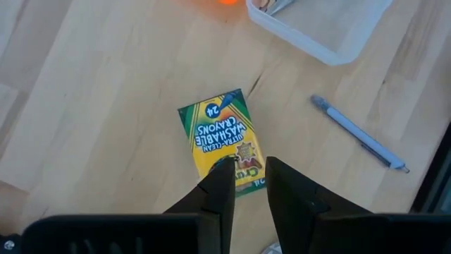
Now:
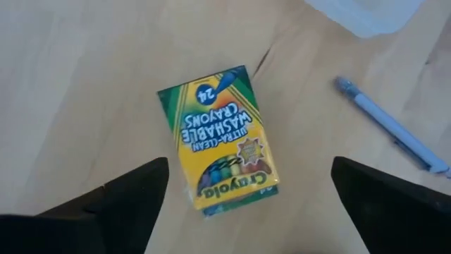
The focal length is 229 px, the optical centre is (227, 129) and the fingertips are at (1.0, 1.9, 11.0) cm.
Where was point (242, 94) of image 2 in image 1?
[239, 109]
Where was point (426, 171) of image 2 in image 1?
[388, 167]
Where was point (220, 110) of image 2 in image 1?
[223, 121]
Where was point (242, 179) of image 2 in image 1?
[240, 172]
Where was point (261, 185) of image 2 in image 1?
[254, 177]
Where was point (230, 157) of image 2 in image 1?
[231, 156]
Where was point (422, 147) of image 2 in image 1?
[382, 148]
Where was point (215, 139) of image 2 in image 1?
[219, 143]
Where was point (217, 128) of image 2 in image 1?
[221, 134]
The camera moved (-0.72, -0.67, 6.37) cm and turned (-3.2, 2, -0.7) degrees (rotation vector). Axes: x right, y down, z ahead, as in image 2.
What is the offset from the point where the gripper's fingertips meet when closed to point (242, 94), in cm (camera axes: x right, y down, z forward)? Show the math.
Same point in image 1: (239, 109)
Lens distortion: small
With the camera's turn undone = (239, 109) rotated by (3.2, -2, 0.7) degrees = (231, 96)
Parallax in x = 231 - 242 = -11 px
Pixels from centre = 231 - 227 = 4 px
Depth = (focal length * move right - pixels from centre * move ahead) / parallax = (229 * (-0.72) - 4 * 6.37) / (-11) = (-164.88 - 25.48) / (-11) = -190.36 / (-11) = 17.3 cm
Right of the camera = (x - centre x) * depth / focal length = (242 - 227) * 17.3 / 229 = 1.1 cm
Down from the camera = (y - centre y) * depth / focal length = (94 - 129) * 17.3 / 229 = -2.6 cm
From the fingertips = (right, down, depth) - fingertips = (1.1, -2.6, 17.3) - (1.0, 1.9, 11.0) = (0.1, -4.5, 6.3) cm
Between the fingers? no
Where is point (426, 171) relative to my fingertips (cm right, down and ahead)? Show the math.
Same point in image 1: (388, 167)
Lens distortion: small
With the camera's turn undone = (388, 167) rotated by (3.2, -2, 0.7) degrees = (375, 155)
Parallax in x = 375 - 426 = -51 px
Pixels from centre = 375 - 227 = 148 px
Depth = (focal length * move right - pixels from centre * move ahead) / parallax = (229 * (-0.72) - 148 * 6.37) / (-51) = (-164.88 - 942.76) / (-51) = -1107.64 / (-51) = 21.7 cm
Right of the camera: about 19.1 cm
Down from the camera: about 4.0 cm
From the fingertips = (right, down, depth) - fingertips = (19.1, 4.0, 21.7) - (1.0, 1.9, 11.0) = (18.1, 2.1, 10.7) cm
Between the fingers? no
